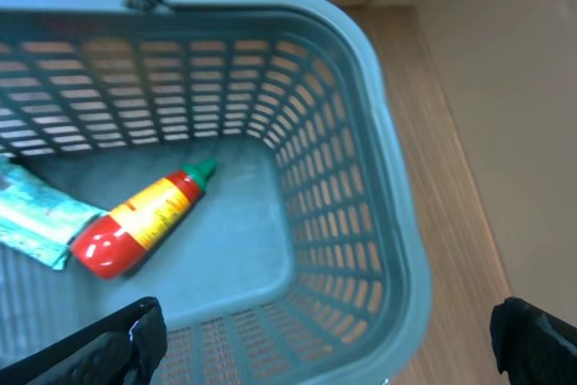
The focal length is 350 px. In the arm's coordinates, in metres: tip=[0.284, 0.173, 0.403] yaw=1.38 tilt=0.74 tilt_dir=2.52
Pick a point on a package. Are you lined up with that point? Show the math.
Package: at (39, 217)
Spot straight below the gripper: (224, 274)
Gap right in the image ≈ -0.195 m
Gap up in the image ≈ 0.058 m
Image right, in the arm's axes = (cos(yaw), sin(yaw)) = (cos(1.38), sin(1.38)) = (0.190, 0.982)
Image up, in the arm's axes = (-sin(yaw), cos(yaw)) = (-0.982, 0.190)
Move = gap right × image right + gap up × image up = -0.195 × (0.190, 0.982) + 0.058 × (-0.982, 0.190) = (-0.094, -0.180) m
New position = tip + move = (0.284, 0.173) + (-0.094, -0.180) = (0.190, -0.007) m
Distance to move = √((-0.094)² + (-0.180)²) = 0.203 m
Lined up (within 0.02 m)? 0.203 ≥ 0.02, so no
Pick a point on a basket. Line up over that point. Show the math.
Basket: at (285, 274)
Spot straight below the gripper: (224, 274)
Gap right in the image ≈ 0.081 m
Gap up in the image ≈ 0.001 m
Image right, in the arm's axes = (cos(yaw), sin(yaw)) = (cos(1.38), sin(1.38)) = (0.190, 0.982)
Image up, in the arm's axes = (-sin(yaw), cos(yaw)) = (-0.982, 0.190)
Move = gap right × image right + gap up × image up = 0.081 × (0.190, 0.982) + 0.001 × (-0.982, 0.190) = (0.014, 0.080) m
New position = tip + move = (0.284, 0.173) + (0.014, 0.080) = (0.298, 0.253) m
Distance to move = √(0.014² + 0.080²) = 0.081 m
Already lined up (within 0.02 m)? 0.081 ≥ 0.02, so no
